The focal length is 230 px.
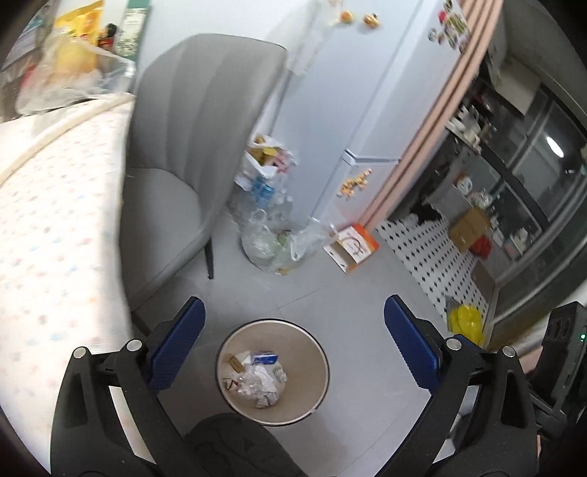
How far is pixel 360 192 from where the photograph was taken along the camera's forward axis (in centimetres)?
105.8

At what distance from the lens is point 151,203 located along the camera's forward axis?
0.535 m

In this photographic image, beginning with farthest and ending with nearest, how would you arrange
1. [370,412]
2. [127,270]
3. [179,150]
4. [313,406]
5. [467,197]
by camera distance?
[467,197]
[370,412]
[179,150]
[127,270]
[313,406]

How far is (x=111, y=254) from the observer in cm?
14.6

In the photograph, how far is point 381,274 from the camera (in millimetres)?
1293

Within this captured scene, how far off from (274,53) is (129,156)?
0.567 meters

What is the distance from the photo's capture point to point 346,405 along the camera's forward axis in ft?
2.401

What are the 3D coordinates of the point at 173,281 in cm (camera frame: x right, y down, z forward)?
(-51.2, 19.9, 85.0)

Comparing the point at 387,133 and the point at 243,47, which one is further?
the point at 387,133

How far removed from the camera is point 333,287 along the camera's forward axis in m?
1.115

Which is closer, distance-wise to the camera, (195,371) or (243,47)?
(243,47)

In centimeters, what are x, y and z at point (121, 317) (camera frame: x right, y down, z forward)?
(-13.0, 6.3, 12.5)

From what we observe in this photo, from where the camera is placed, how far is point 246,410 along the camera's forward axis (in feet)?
1.176

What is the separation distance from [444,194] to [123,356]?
2.952 metres

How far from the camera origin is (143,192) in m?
0.547

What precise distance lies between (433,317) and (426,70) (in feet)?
4.570

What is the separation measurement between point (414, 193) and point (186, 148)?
150.8 centimetres

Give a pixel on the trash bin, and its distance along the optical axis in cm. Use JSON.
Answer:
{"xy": [319, 352], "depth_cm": 45.5}
